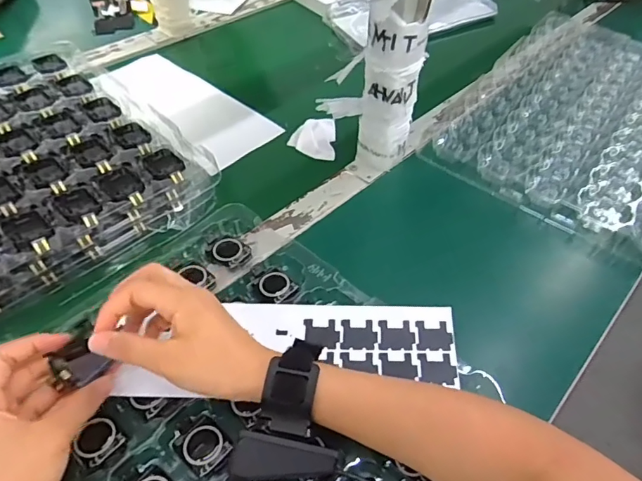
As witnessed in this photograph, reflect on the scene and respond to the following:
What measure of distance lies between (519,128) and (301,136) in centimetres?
29.4

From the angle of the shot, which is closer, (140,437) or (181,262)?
(140,437)

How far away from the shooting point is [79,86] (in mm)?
603

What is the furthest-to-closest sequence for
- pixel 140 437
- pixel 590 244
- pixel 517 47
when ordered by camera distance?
1. pixel 517 47
2. pixel 590 244
3. pixel 140 437

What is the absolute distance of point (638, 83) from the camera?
69.1 cm

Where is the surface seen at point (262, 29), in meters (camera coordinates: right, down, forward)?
(-0.132, -0.494, 1.118)

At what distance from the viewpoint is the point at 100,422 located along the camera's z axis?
0.374 m

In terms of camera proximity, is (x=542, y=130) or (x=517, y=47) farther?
(x=517, y=47)

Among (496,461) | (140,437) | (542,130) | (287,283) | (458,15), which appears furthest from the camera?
(458,15)

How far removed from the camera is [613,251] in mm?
500

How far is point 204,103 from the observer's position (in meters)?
0.672

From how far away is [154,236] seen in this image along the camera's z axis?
1.667ft

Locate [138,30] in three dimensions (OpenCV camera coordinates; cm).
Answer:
(-29.2, -34.2, 80.0)

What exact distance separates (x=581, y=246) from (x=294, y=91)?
854 millimetres

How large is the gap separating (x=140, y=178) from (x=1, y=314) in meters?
0.170

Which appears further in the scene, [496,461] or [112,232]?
[112,232]

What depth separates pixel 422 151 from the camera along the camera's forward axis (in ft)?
1.947

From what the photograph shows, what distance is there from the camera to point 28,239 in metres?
0.443

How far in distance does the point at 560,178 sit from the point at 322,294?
1.122 feet

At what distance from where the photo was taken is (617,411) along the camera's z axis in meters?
1.149

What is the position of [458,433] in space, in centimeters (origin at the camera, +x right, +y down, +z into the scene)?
(9.3, 13.0, 30.6)

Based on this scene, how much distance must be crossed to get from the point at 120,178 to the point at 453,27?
643 millimetres

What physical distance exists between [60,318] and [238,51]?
2.936ft
